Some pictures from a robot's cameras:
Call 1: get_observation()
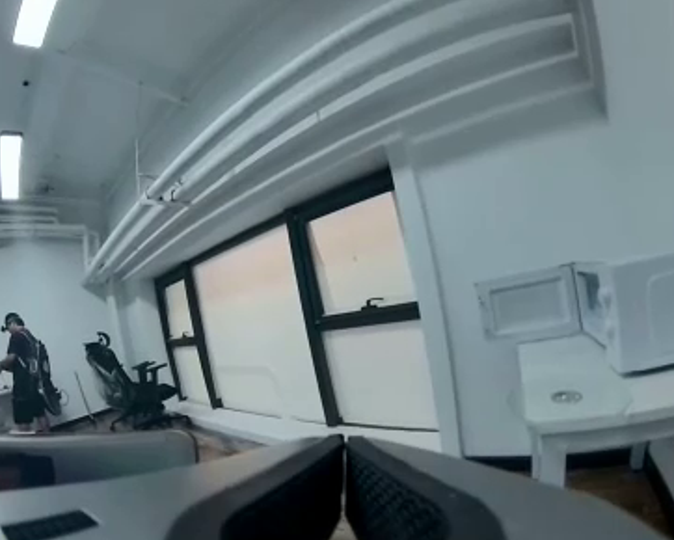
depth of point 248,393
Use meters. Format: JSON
{"value_m": 2.53}
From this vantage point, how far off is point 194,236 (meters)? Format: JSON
{"value_m": 2.46}
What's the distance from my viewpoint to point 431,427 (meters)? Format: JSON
{"value_m": 1.53}
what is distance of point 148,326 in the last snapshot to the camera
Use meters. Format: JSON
{"value_m": 3.32}
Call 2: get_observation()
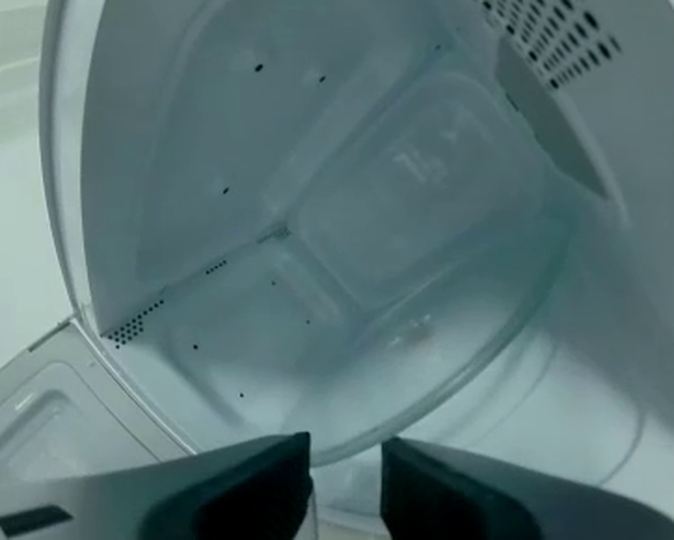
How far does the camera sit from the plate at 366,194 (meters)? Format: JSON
{"value_m": 0.29}
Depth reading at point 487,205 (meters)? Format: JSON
{"value_m": 0.24}
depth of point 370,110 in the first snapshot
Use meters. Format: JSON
{"value_m": 1.42}
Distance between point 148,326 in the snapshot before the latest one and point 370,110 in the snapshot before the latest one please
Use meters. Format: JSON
{"value_m": 3.66}
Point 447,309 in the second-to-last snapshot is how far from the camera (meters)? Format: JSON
{"value_m": 1.25}
